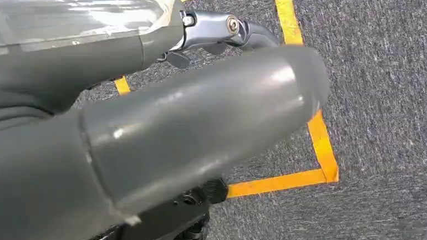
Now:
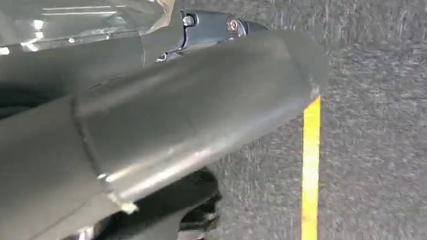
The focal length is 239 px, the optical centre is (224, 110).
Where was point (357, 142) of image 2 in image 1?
[369, 179]
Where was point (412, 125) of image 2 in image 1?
out of view
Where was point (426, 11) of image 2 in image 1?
out of view
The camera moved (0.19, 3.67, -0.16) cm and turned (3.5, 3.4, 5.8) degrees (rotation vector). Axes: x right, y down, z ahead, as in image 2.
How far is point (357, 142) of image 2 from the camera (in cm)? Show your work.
In image 1: (369, 179)
Lens distortion: small
With the camera's turn undone = (369, 179) rotated by (-3.5, -3.4, -5.8) degrees = (359, 178)
Shift in y = 178 − 142 = 36 px
Pixels from centre = 178 − 110 = 68 px
Depth = (focal length × move down − pixels from centre × move ahead) ÷ shift = (239 × 3.67 − 68 × (-0.16)) ÷ 36 = (877.13 − (-10.88)) ÷ 36 = 888.01 ÷ 36 = 24.7 cm
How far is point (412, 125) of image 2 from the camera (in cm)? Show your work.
In image 1: out of view, so can't triangulate
Depth ≈ 22.8 cm
